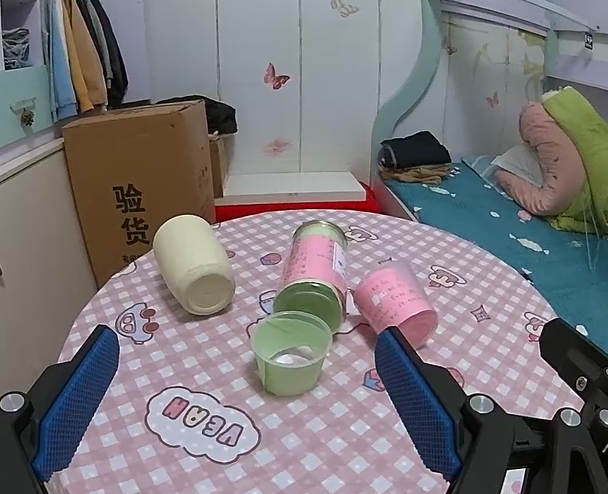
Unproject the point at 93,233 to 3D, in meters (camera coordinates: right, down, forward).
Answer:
(-0.739, -0.042, 1.107)

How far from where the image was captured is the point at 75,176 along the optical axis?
0.996 metres

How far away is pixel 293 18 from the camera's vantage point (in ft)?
4.737

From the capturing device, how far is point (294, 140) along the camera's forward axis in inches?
68.42

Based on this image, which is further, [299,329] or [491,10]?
[491,10]

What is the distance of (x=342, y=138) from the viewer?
1755mm

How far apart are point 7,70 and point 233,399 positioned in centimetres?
113.7

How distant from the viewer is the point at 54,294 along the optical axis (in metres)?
0.926

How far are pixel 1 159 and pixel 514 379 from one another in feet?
4.113

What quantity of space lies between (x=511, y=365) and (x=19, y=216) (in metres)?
1.098

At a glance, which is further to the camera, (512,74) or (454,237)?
(512,74)

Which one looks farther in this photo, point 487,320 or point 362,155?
point 362,155

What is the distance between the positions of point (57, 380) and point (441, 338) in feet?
1.125

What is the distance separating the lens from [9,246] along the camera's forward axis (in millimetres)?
707

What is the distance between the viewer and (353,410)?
0.879 ft

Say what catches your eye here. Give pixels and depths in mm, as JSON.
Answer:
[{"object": "pink cup", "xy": [396, 303], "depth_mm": 309}, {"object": "cream cup", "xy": [195, 271], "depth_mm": 333}, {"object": "wardrobe wall", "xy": [276, 33], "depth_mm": 1471}, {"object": "cardboard box", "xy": [142, 184], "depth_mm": 1039}, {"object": "round pink-checked table", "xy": [247, 469], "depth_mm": 216}, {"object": "green-lidded pink jar", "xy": [314, 274], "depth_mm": 324}]

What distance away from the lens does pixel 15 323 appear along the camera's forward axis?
715mm

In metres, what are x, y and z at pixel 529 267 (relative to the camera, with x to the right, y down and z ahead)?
(0.729, 0.072, 0.981)
